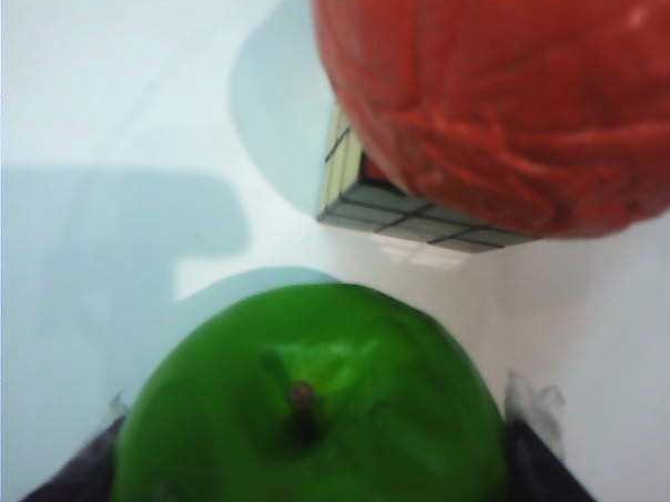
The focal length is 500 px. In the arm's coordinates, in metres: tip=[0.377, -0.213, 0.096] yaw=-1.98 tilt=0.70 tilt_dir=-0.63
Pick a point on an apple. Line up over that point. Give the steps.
Apple: at (316, 391)
Going straight down, the gripper lands at: (315, 438)
Gap right in the picture: about 0.000 m
Gap up in the picture: about 0.009 m
Picture right, in the arm's axes = (cos(yaw), sin(yaw)) = (cos(-1.98), sin(-1.98)) = (-0.398, -0.917)
Picture up, in the arm's axes = (-sin(yaw), cos(yaw)) = (0.917, -0.398)
Move = gap right * picture right + gap up * picture up = 0.000 * (-0.398, -0.917) + 0.009 * (0.917, -0.398) = (0.008, -0.004) m
New position = tip + move = (0.377, -0.213) + (0.008, -0.004) = (0.385, -0.217) m
Distance to move = sqrt(0.008^2 + (-0.004)^2) = 0.009 m
Lined up to begin with (within 0.02 m)? 0.009 < 0.02, so yes
